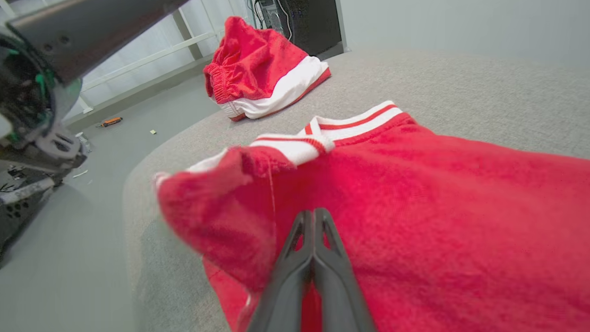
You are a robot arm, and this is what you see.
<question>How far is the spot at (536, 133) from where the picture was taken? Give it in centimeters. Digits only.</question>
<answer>18.7</answer>
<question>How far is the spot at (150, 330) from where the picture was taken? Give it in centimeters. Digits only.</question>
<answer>15.7</answer>
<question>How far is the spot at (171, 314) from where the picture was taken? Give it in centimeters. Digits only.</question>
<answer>16.0</answer>
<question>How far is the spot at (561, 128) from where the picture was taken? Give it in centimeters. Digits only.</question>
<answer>18.5</answer>
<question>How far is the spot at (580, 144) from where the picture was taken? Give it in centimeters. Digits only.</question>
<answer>16.8</answer>
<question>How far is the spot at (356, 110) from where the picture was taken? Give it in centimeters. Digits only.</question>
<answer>27.8</answer>
